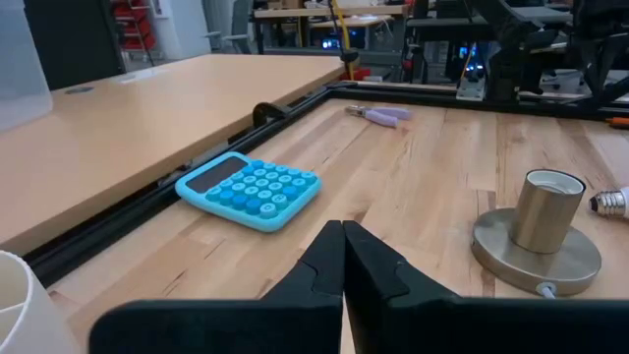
How far would my fingertips travel in a straight line to get to the calculator?
A. 0.264 meters
B. 0.421 meters
C. 0.166 meters
D. 0.670 meters

A

The bulb — how far ahead of the fingertips along the approach axis?
A. 0.386 meters
B. 0.105 meters
C. 0.739 meters
D. 0.201 meters

D

My fingers vs the bulb: how far apart, left to right?
A. left: 0.290 meters
B. right: 0.290 meters

B

